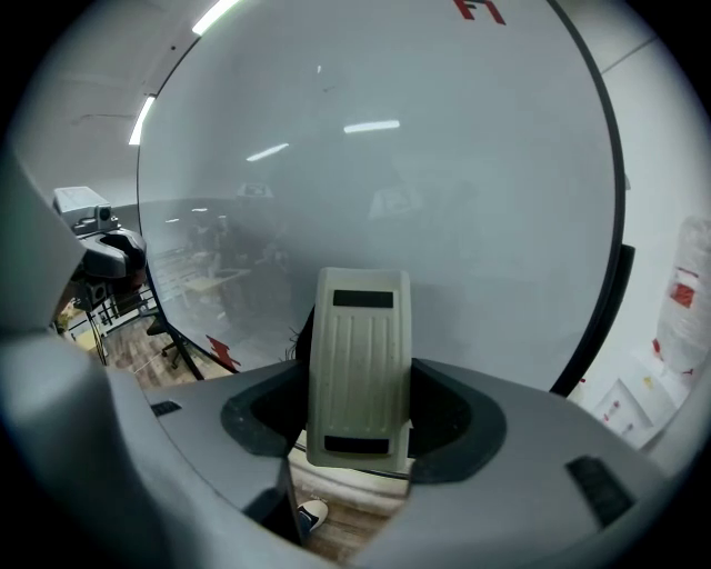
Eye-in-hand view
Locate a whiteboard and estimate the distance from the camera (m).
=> (389, 166), 0.118 m
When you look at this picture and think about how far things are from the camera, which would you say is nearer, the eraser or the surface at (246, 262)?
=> The eraser.
